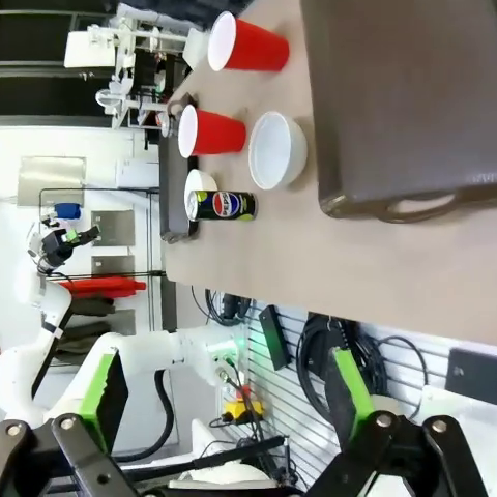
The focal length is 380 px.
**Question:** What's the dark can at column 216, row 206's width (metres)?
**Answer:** 0.047 m

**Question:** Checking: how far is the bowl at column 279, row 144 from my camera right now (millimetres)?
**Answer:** 542 mm

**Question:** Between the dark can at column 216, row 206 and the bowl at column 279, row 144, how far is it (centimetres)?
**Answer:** 14.9 cm

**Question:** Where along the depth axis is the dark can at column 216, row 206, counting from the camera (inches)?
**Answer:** 24.5 in

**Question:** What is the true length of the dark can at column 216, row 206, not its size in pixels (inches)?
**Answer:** 4.7 in

